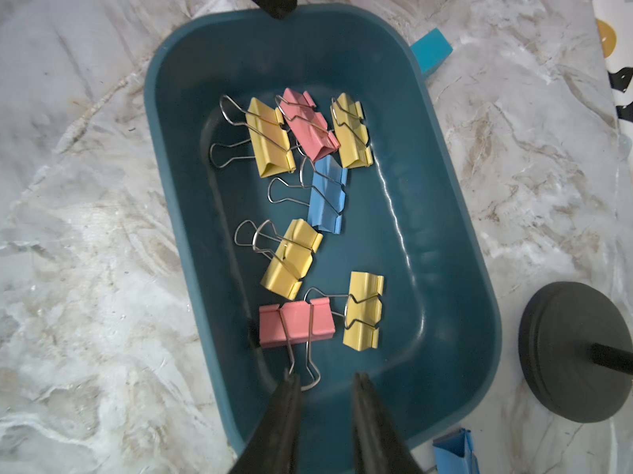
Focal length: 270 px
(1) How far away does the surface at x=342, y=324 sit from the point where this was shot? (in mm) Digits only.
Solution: 205
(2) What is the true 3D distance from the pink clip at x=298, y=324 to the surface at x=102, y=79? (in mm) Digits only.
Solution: 220
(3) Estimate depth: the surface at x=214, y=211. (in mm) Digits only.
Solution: 194
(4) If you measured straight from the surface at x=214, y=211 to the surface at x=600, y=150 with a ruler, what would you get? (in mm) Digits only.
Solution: 402
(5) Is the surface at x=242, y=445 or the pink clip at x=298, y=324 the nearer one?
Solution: surface at x=242, y=445
